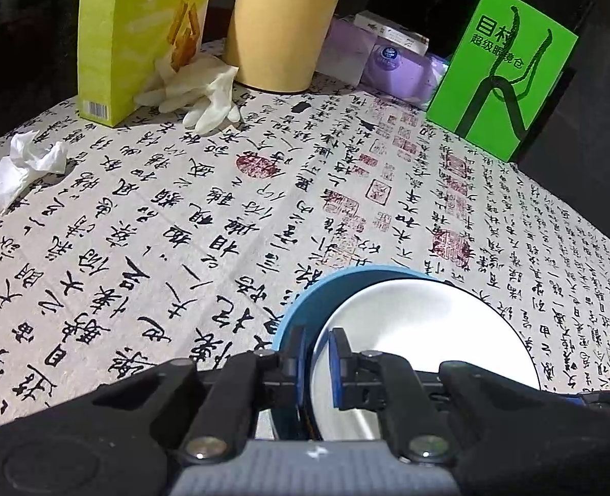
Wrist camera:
camera proximity the white plate at column 422, row 340 vs the crumpled tissue at column 24, row 162: white plate
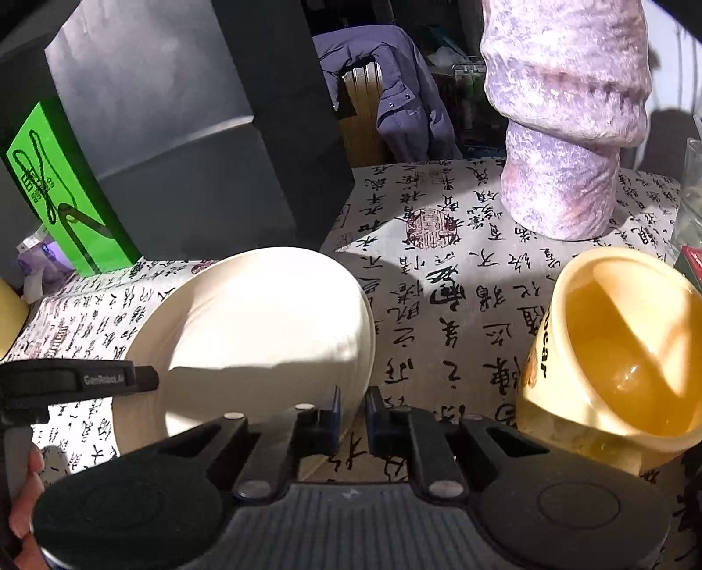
camera proximity the surface at column 587, row 316 vs the surface at column 131, row 233: surface at column 587, row 316
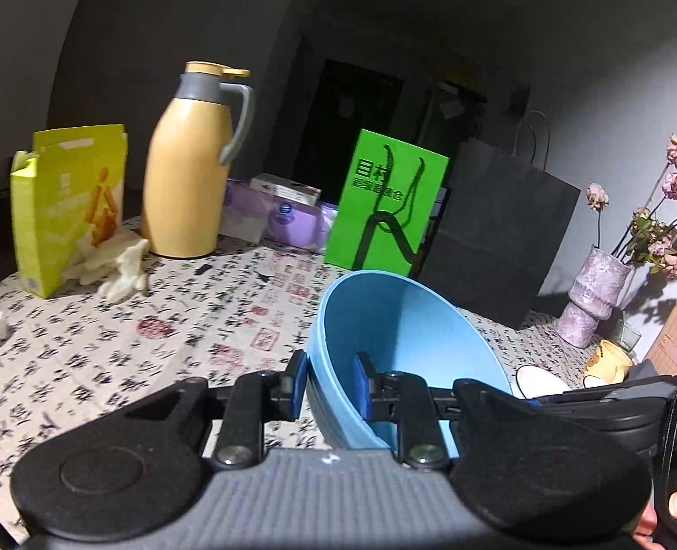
camera proximity the surface at column 549, row 144 vs the light blue bowl at column 413, row 328: light blue bowl at column 413, row 328
